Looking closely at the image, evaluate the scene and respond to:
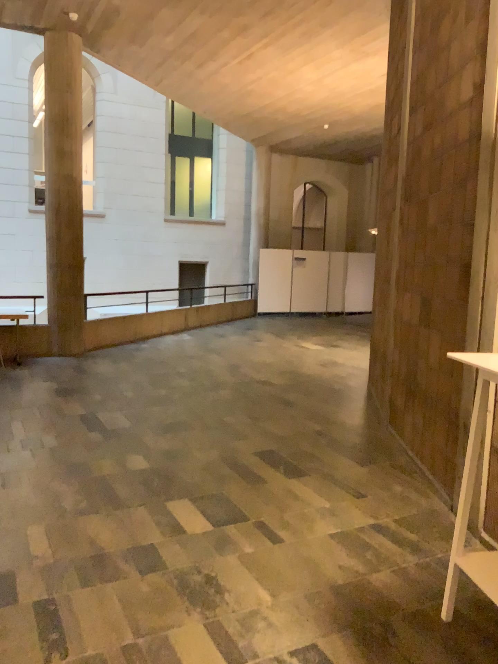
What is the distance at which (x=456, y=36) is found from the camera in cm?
369

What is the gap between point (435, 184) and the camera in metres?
4.02

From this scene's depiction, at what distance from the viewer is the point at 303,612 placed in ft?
8.07

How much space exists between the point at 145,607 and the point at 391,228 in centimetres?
373

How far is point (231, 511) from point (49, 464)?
59.5 inches

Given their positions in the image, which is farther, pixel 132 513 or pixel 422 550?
pixel 132 513

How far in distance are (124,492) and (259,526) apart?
0.96 metres

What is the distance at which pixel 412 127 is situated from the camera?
4582 millimetres

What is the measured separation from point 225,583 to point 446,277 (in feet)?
7.83

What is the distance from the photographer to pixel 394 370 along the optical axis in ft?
16.3

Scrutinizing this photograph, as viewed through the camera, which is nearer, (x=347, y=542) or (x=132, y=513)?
(x=347, y=542)

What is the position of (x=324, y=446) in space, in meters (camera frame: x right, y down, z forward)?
(0.62, 0.98, 4.66)

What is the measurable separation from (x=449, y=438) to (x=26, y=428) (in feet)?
11.6

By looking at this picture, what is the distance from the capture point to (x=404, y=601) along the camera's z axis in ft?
8.41

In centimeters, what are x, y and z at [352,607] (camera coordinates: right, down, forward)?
(46, 125, 251)

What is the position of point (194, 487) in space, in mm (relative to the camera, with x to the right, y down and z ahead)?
(-377, 1069, 3768)

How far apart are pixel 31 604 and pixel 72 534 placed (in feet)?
2.10

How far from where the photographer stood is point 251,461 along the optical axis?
4270mm

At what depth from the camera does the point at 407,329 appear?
4656mm

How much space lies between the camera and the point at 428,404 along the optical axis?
4.00 meters
